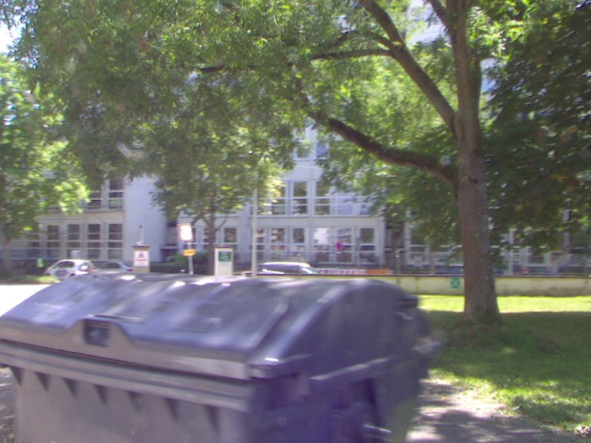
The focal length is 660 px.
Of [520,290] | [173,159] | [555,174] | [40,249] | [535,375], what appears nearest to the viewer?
[535,375]

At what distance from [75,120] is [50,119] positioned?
1.38 feet

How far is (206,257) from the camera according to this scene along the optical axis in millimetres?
49590

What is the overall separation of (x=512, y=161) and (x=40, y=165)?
3812 centimetres

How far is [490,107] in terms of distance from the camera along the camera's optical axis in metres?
18.2

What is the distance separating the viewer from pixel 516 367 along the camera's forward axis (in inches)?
327

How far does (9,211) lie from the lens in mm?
44893

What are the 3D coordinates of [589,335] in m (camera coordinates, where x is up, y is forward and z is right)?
(-1.83, 11.75, 4.79)

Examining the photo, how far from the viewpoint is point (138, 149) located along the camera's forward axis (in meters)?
13.8

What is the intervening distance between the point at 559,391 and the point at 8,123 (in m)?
37.8

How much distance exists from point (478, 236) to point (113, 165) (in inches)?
247

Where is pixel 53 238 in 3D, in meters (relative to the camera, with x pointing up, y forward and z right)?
(-1.22, 49.61, -18.88)

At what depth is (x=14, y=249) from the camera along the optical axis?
49597 millimetres

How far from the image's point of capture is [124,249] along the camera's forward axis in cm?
4945

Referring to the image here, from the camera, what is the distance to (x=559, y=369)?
8371 mm

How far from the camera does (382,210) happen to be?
56.8 meters

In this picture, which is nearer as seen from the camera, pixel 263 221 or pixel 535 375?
pixel 535 375

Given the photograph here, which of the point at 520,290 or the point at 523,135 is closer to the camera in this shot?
the point at 523,135

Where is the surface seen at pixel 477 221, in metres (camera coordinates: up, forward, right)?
(-0.03, 11.46, 2.92)

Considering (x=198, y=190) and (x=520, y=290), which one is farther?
(x=520, y=290)

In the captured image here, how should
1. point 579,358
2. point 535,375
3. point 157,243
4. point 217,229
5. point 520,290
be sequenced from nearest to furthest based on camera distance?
point 535,375
point 579,358
point 520,290
point 217,229
point 157,243

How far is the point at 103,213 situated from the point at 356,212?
797 inches

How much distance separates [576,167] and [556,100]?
231 centimetres
